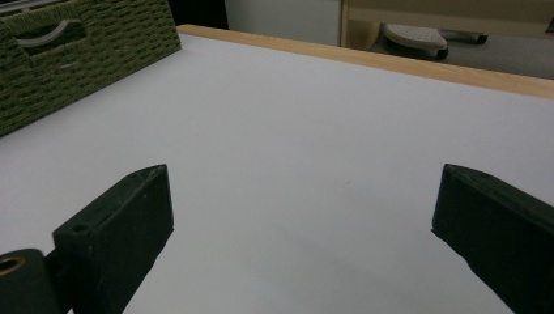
[request] how about the spot at (448,157), is it farther than 15 cm from the camera
[reply] yep
[request] Could you estimate how far the spot at (290,79) is from the camera in centimetres?
[reply] 40.9 cm
[request] Give me the depth of the spot at (171,173). Measure in centimetres.
[reply] 28.8 cm
[request] Depth estimate for the spot at (378,13), please. Measure in centimetres.
[reply] 134.8 cm
[request] In terms of distance from the camera, does the spot at (403,209) exceed the spot at (495,37)?
[reply] nope
[request] If I'm looking through this camera, how far away is the spot at (15,217) in centimetres?
[reply] 26.3 cm
[request] In the actual world, the spot at (15,217) is how far from the spot at (448,157) in centimetres?
[reply] 41.0 cm
[request] Give me the direct distance from the spot at (378,13) to the spot at (171,173). Measure in centimetres.
[reply] 140.1 cm
